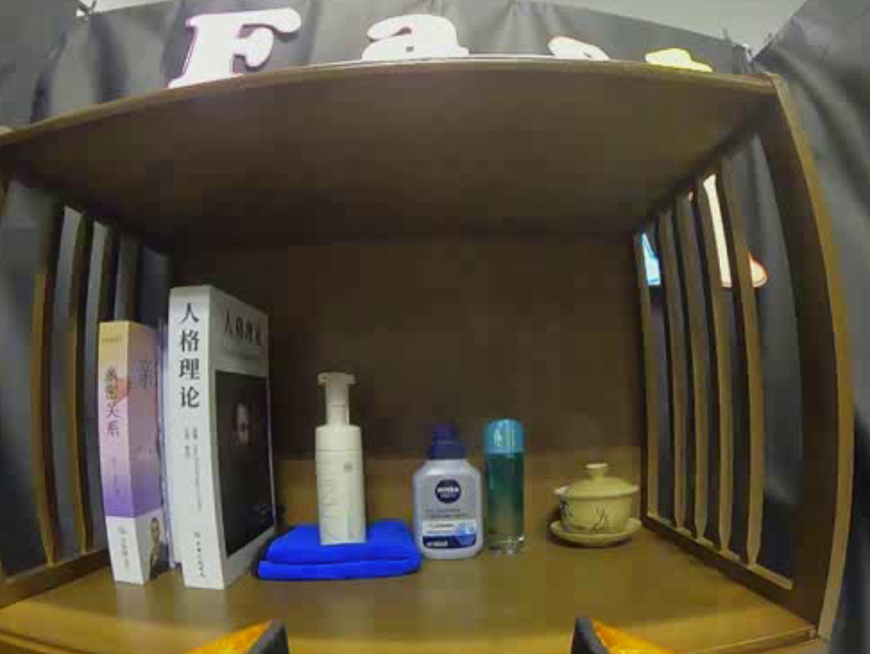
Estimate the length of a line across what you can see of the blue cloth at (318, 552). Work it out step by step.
True size ≈ 12.6 cm
Opposite edges: (264, 556), (416, 546)
Size in the image = √((416 − 264)² + (556 − 546)²) = 152 px
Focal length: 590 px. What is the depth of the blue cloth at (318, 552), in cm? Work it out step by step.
Depth = focal length × true size ÷ size in the image = 590 × 12.6 ÷ 152 = 48.9 cm
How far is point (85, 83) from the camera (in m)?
0.91
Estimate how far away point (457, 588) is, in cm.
42.8
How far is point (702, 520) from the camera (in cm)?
45.7
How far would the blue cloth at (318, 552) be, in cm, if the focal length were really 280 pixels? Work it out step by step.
Depth = focal length × true size ÷ size in the image = 280 × 12.6 ÷ 152 = 23.2 cm
